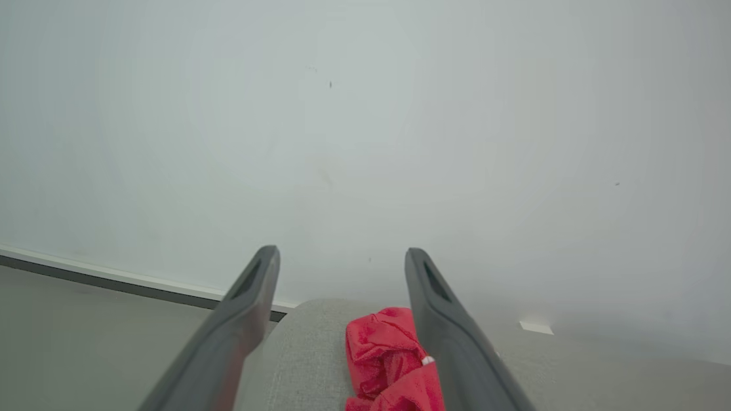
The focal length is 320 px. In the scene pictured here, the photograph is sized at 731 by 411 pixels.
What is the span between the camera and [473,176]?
1.882ft

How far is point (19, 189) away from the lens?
26.34 inches

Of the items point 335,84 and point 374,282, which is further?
point 374,282

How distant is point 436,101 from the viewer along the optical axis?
52.6cm

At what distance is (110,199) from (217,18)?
18.21 inches

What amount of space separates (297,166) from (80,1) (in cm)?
43.5

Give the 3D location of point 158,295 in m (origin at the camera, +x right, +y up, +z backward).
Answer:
(-0.542, -0.233, -0.775)

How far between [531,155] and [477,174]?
0.286 feet

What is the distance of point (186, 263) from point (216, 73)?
1.457ft

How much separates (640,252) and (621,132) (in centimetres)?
24.6

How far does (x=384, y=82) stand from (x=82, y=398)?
82.0 cm

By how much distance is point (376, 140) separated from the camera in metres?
0.560

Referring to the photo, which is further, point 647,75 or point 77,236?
point 77,236

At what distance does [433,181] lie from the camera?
58.4 cm

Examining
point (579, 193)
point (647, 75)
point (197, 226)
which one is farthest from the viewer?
point (197, 226)

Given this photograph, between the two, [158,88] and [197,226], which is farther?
[197,226]

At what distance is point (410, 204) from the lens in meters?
0.607

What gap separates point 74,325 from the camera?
664 millimetres

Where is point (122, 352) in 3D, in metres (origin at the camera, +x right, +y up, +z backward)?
(-0.548, -0.329, -0.642)

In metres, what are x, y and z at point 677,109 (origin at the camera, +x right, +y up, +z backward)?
(0.464, 0.143, -0.494)

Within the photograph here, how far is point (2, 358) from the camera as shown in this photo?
556mm

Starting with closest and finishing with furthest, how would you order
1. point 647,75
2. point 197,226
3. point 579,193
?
point 647,75
point 579,193
point 197,226

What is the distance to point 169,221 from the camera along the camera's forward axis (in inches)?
26.52
